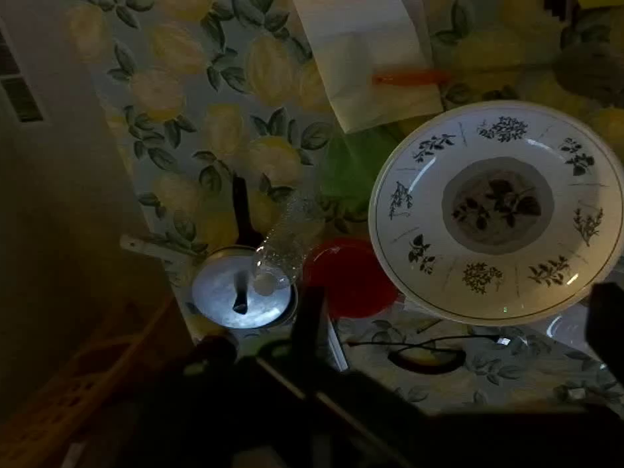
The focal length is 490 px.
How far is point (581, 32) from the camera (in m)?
0.556
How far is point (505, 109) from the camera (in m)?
0.566
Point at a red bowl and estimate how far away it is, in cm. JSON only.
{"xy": [350, 277], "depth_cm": 76.6}
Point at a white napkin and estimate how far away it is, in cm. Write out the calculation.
Position in the image: (366, 38)
Endpoints: (319, 67), (428, 41)
Span in pixels = √((428 − 319)² + (67 − 41)²) = 112 px
True span ≈ 14.2 cm
Distance = focal length × true span / span in pixels = 490 × 14.2 / 112 = 62.1 cm
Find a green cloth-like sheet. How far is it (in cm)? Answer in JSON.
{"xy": [356, 163], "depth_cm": 69.3}
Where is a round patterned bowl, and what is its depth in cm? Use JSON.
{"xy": [498, 277], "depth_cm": 71.3}
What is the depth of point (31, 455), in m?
1.274
